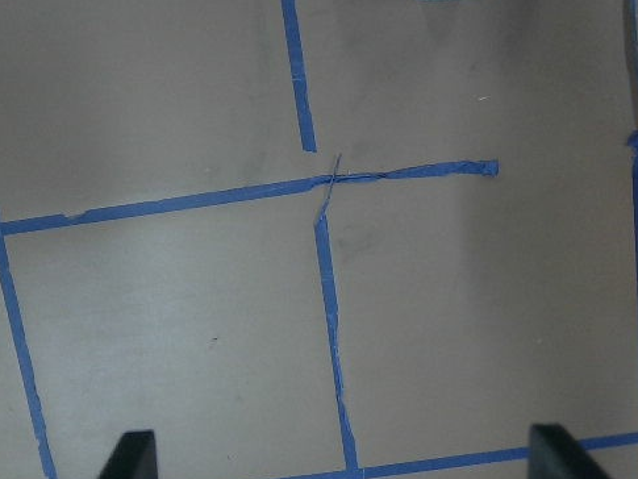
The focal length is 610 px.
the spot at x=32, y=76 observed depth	43 centimeters
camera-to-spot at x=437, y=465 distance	50 centimeters
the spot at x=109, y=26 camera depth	42 centimeters
